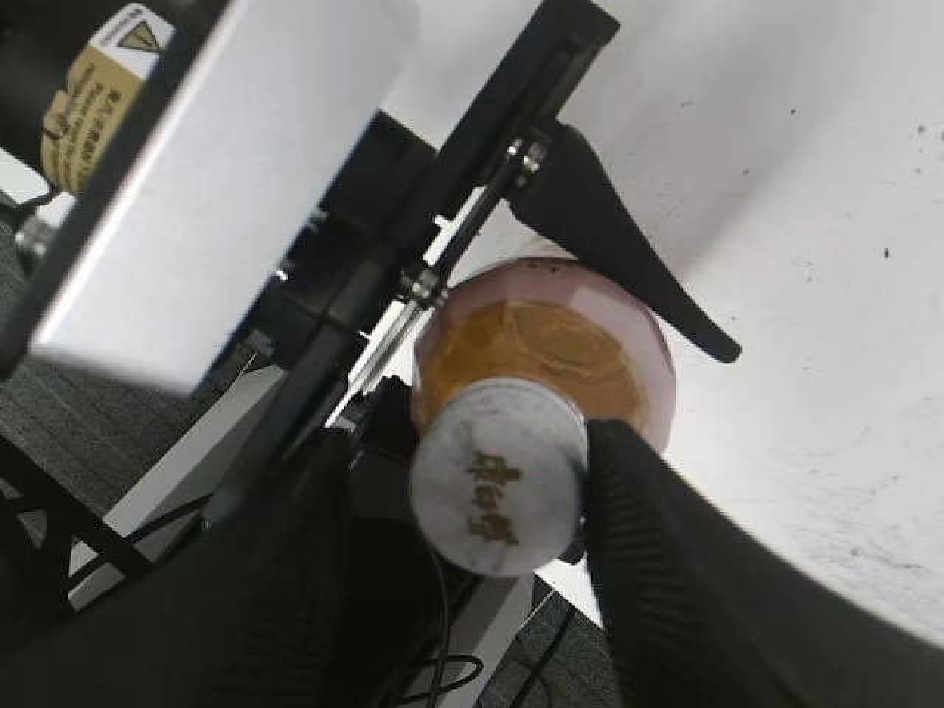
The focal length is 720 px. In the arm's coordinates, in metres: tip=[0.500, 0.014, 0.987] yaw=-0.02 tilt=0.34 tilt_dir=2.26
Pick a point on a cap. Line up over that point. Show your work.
Cap: at (497, 494)
Spot straight below the gripper: (468, 478)
Offset right in the image ≈ 0.005 m
Offset up in the image ≈ -0.003 m
Image right, in the arm's axes = (cos(yaw), sin(yaw)) = (cos(-0.02), sin(-0.02)) = (1.000, -0.020)
Image up, in the arm's axes = (-sin(yaw), cos(yaw)) = (0.020, 1.000)
Move = offset right × image right + offset up × image up = 0.005 × (1.000, -0.020) + (-0.003) × (0.020, 1.000) = (0.005, -0.003) m
New position = tip + move = (0.500, 0.014) + (0.005, -0.003) = (0.505, 0.011) m
Length of the move = √(0.005² + (-0.003)²) = 0.006 m
Lined up before the move (within 0.02 m)? 0.006 < 0.02, so yes
